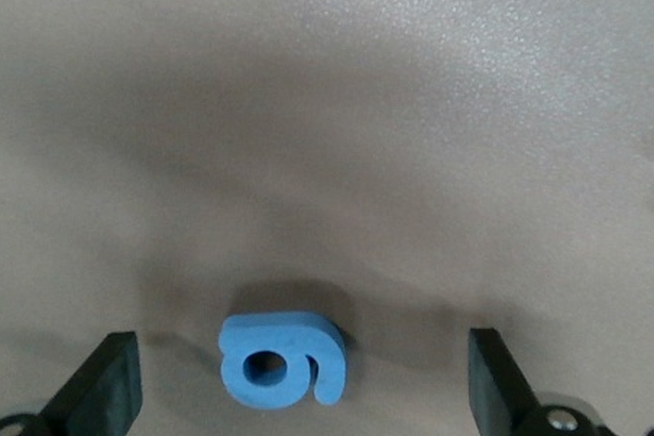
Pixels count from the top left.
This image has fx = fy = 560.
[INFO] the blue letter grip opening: 3.3 cm.
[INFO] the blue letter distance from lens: 15.3 cm.
